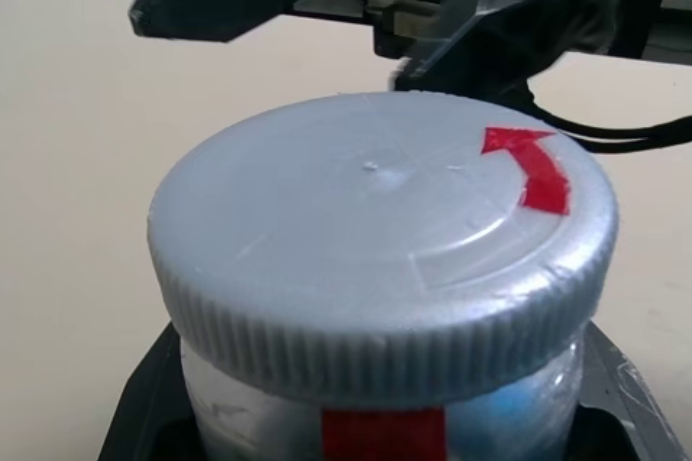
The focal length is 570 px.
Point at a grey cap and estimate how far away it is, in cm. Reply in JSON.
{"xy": [371, 250], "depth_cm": 6.4}
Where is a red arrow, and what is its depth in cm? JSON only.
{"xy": [547, 182], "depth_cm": 7.2}
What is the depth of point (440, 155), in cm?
7.7
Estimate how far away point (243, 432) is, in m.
0.071
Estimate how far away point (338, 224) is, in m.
0.068
